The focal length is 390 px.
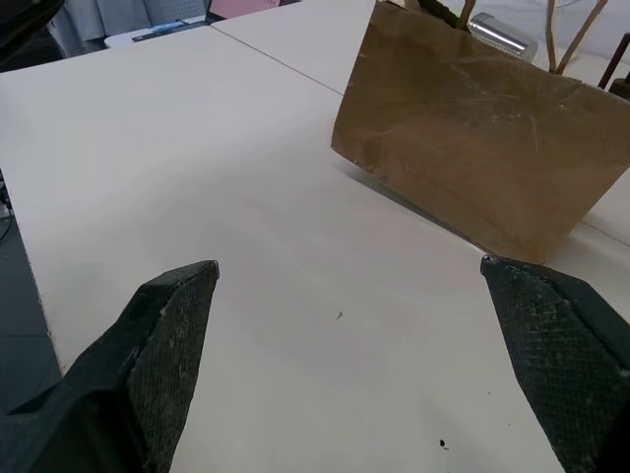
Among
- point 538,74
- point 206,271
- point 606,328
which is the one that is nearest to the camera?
point 606,328

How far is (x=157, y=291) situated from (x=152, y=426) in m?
0.024

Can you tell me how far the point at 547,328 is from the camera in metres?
0.075

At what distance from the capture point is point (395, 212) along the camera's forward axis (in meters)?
0.334

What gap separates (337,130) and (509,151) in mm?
145

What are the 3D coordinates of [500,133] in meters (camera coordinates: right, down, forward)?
(0.131, -0.071, 0.267)

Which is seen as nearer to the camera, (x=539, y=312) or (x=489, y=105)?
(x=539, y=312)

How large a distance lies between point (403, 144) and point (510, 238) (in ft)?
0.361

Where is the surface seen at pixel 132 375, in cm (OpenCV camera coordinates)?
(-2.7, 2.1, 5.9)

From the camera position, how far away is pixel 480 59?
259 millimetres

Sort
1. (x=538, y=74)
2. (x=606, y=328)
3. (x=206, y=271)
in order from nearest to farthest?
(x=606, y=328)
(x=206, y=271)
(x=538, y=74)

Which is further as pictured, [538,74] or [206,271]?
[538,74]

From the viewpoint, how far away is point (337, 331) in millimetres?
244

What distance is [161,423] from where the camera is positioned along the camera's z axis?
0.068m

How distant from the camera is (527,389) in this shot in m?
0.082

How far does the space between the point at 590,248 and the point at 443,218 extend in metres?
0.119

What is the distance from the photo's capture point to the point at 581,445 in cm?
6.5

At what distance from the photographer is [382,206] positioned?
339 mm

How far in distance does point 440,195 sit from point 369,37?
0.439 ft

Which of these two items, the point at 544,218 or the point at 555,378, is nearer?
the point at 555,378

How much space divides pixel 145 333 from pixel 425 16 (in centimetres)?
28.5

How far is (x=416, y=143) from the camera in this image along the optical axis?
30.9cm

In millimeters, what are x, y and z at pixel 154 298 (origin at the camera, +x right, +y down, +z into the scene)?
(-30, 12, 74)
